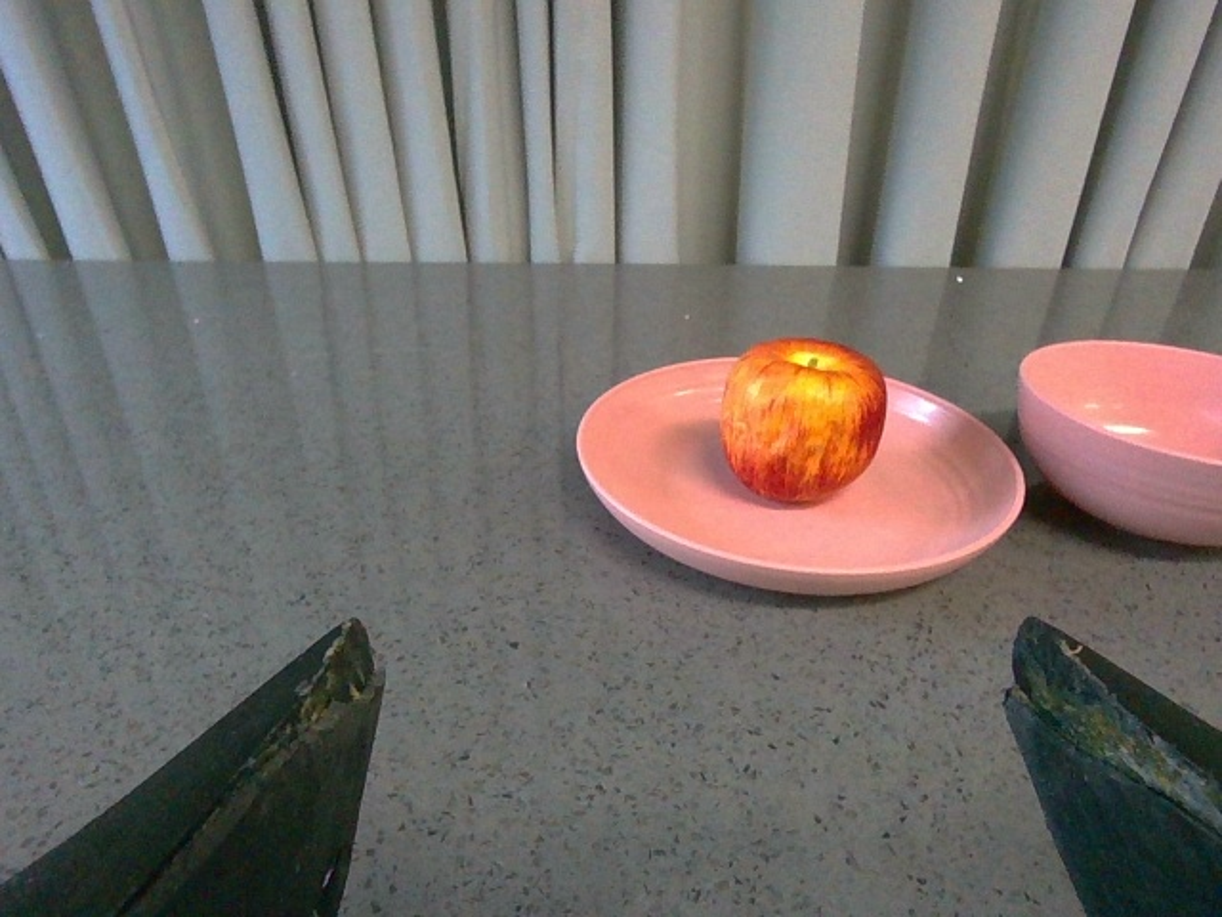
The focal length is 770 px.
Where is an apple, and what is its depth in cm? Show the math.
Pixel: (804, 402)
Edges: (720, 420), (884, 420)
Span in pixels = 884 - 720 = 164 px
Actual span: about 6.7 cm
Depth = focal length * actual span / span in pixels = 770 * 6.7 / 164 = 31.5 cm
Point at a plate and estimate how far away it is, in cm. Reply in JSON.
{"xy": [936, 497], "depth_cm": 34.2}
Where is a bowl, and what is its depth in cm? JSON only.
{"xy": [1100, 396], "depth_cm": 38.4}
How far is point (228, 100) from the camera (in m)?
0.646
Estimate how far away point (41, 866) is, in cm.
6.2
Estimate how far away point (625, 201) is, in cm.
69.3
